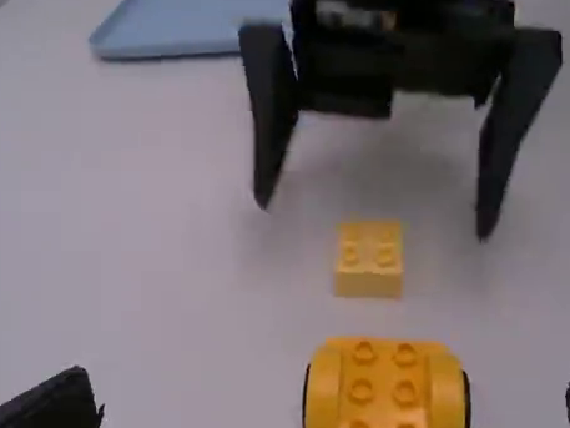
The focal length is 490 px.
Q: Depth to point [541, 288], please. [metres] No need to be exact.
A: Roughly 0.23 m from the viewpoint.
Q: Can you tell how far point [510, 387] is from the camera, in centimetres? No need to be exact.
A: The camera is 19 cm from point [510, 387].
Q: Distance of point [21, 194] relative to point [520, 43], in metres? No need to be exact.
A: Somewhere around 0.31 m.
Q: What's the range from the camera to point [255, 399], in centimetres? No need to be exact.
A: Close to 21 cm.
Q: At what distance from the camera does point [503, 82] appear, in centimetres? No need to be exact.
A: That's 20 cm.
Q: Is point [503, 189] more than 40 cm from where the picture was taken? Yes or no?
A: no
